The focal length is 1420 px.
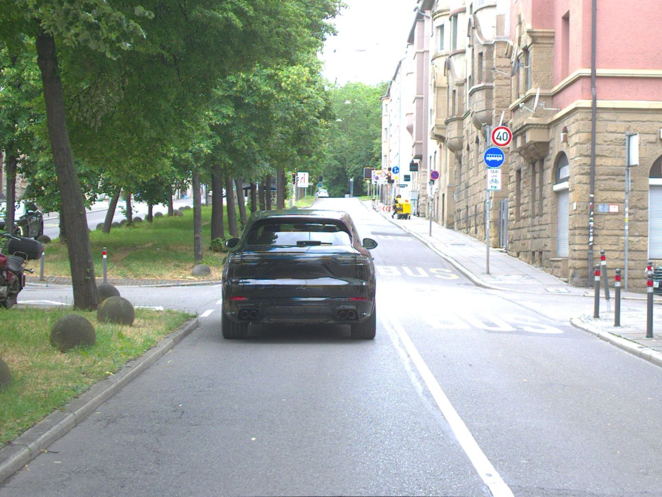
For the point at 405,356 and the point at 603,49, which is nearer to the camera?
the point at 405,356

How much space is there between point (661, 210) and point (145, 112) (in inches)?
735

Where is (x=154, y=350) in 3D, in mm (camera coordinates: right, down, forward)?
(-1947, 1115, 15633)

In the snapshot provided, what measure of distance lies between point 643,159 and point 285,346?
817 inches

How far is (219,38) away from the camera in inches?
826

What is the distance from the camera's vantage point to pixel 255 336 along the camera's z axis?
699 inches

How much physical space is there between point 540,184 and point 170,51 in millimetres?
26450

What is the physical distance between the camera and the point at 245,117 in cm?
3573

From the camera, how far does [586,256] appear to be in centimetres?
3681

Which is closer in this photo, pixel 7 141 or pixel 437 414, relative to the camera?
pixel 437 414

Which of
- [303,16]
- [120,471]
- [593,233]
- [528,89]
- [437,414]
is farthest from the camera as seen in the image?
[528,89]

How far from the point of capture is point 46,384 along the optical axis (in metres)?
12.0

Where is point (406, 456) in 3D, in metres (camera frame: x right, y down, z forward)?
(0.50, 1.37, 9.40)

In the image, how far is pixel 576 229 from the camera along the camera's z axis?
131 feet

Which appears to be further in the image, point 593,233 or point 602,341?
point 593,233

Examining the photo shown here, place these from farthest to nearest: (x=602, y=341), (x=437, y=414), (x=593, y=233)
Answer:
(x=593, y=233), (x=602, y=341), (x=437, y=414)

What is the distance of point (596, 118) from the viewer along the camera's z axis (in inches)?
1431

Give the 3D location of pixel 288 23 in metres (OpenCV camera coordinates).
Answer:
(-0.69, -3.65, 23.17)

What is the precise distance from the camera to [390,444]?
385 inches

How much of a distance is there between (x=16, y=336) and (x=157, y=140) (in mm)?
7693

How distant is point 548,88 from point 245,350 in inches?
1022

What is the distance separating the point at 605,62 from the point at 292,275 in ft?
70.0

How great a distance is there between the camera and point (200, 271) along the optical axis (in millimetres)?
36827
